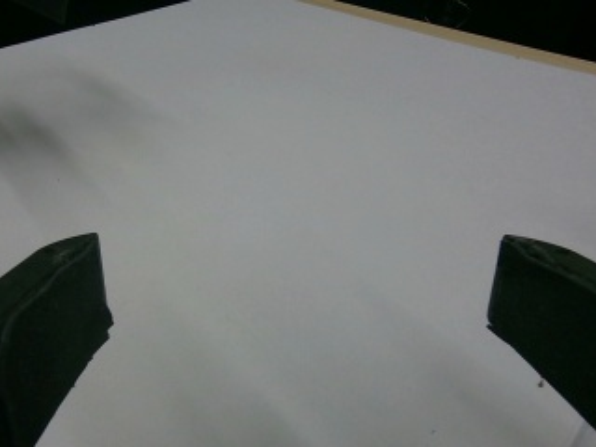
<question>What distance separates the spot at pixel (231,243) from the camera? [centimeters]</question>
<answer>Depth: 21.4cm.</answer>
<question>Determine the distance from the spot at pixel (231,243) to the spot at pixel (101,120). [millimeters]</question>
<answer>Estimated: 176mm.</answer>
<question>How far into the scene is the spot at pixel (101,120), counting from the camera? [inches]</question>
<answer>Maybe 12.0in.</answer>
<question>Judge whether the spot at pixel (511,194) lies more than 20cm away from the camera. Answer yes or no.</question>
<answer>yes</answer>
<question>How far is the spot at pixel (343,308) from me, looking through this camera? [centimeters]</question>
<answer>18.7cm, roughly.</answer>
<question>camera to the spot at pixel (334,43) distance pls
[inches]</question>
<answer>I'd estimate 16.8in.</answer>
